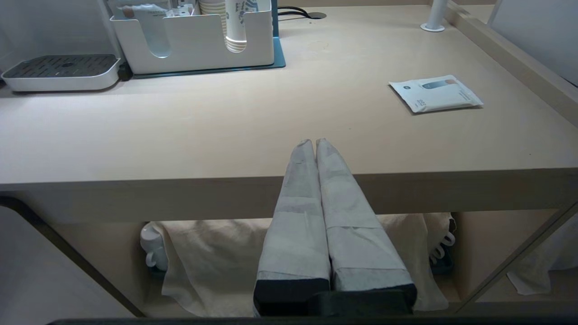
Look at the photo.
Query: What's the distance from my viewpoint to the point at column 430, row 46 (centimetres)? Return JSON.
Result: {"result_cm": 64.4}
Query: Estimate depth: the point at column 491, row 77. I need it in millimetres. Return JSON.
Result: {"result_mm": 543}
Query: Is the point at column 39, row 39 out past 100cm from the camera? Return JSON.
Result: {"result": false}
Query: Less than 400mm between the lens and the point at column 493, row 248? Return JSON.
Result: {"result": false}
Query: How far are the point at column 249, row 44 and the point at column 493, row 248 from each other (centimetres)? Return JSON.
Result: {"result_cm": 64.9}
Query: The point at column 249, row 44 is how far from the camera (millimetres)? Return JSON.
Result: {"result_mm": 549}
